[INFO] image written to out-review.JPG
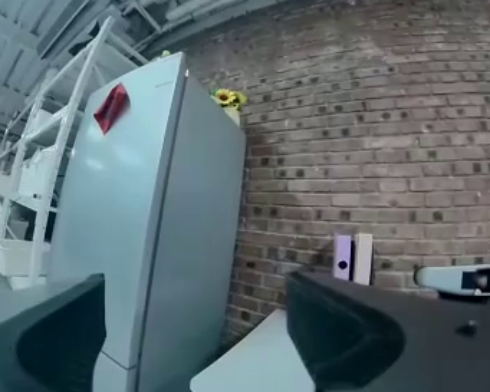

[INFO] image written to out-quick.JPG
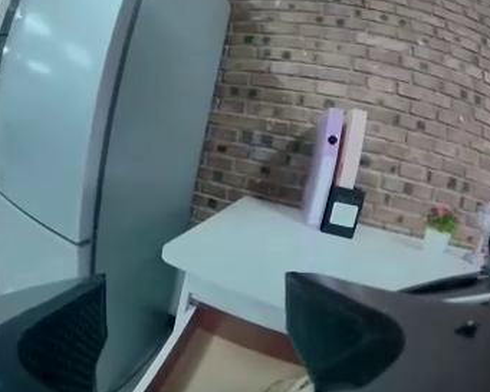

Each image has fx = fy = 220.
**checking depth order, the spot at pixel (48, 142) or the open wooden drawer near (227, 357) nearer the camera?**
Going with the spot at pixel (48, 142).

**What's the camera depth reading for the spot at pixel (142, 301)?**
The spot at pixel (142, 301) sits about 63.2 cm away.

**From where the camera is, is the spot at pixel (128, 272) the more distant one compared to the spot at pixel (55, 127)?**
yes

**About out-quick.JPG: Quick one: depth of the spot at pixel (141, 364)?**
Approximately 73.3 cm.

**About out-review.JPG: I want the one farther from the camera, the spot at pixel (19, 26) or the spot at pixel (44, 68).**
The more distant is the spot at pixel (44, 68).

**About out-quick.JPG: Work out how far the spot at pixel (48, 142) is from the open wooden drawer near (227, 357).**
Just about 55.1 cm.

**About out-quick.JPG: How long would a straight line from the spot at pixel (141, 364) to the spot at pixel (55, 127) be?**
Somewhere around 94.8 cm.

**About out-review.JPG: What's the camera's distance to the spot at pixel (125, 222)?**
Approximately 48.8 cm.

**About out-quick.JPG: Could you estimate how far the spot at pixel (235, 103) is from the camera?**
82.6 cm, roughly.

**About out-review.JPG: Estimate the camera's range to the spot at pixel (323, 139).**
Roughly 94.7 cm.

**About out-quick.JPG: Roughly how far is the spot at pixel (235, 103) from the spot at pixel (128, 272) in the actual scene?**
I'd say 71.2 cm.

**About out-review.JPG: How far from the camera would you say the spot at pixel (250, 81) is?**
115.1 cm, roughly.

